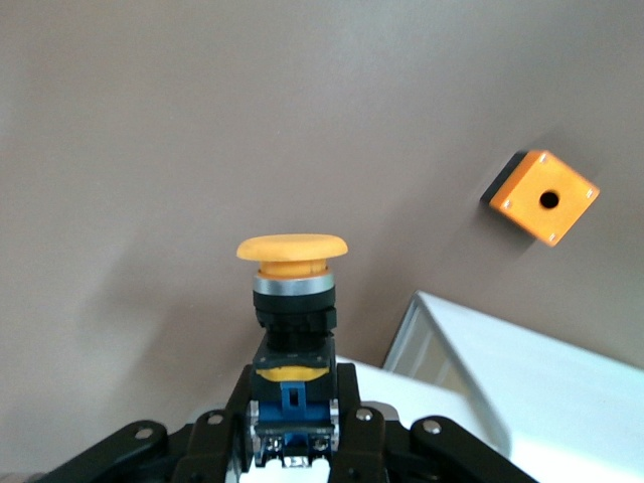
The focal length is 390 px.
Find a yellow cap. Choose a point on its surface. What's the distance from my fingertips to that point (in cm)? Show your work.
Where the fingertips would meet: at (298, 384), depth ≈ 16.4 cm
Yellow cap: at (296, 256), depth ≈ 13.0 cm
Forward = object depth - fingertip depth = 13.0 - 16.4 = -3.4 cm
Right of the fingertips ≈ 0.1 cm
Down from the fingertips ≈ -5.5 cm
Distance = √(forward² + right² + down²) = √((-3.4)² + 0.1² + (-5.5)²) = 6.5 cm
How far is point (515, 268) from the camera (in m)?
0.499
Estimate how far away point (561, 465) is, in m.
0.237
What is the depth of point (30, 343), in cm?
55.1
